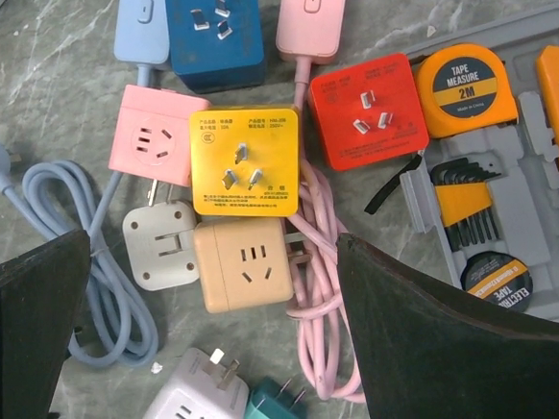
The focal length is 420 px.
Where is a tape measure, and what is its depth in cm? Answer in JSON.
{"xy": [461, 78], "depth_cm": 27.3}
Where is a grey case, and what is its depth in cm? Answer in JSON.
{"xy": [515, 150], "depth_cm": 27.8}
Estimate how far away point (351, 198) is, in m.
0.31
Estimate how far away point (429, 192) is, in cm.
27.9
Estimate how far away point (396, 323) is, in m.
0.10
